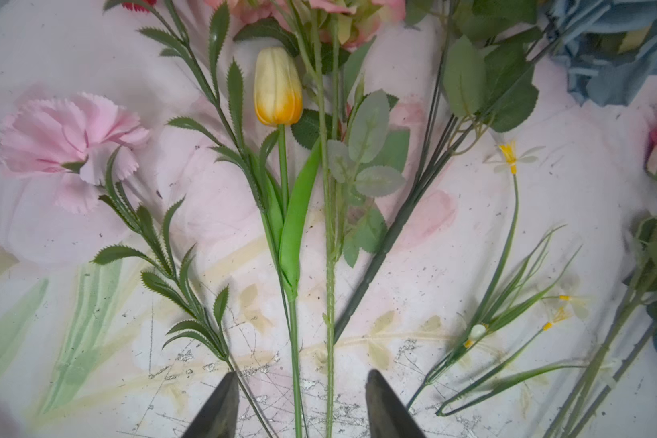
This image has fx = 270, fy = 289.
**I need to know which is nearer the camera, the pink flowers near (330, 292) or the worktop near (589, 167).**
The pink flowers.

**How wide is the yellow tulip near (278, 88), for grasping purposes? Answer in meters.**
About 0.031 meters.

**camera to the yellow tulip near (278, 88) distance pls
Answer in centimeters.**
About 16.6 centimeters.

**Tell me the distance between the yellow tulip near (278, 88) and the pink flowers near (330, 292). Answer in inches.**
About 5.3 inches.

